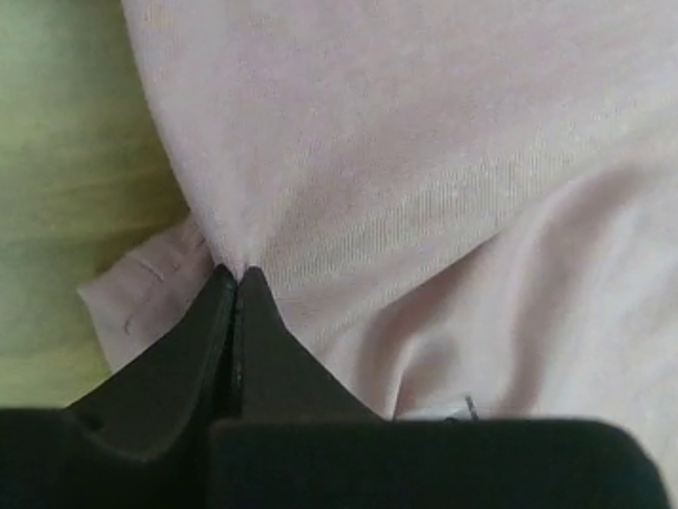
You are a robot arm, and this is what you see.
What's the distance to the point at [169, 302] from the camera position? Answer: 16.7 cm.
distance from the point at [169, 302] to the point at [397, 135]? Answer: 6.4 cm.
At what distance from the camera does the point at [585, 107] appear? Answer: 17.8 cm.
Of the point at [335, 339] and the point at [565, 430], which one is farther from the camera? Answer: The point at [335, 339].
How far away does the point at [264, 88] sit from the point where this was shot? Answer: 16.1 cm.
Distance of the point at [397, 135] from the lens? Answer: 16.9 cm.
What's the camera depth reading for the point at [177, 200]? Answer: 16.7 cm.
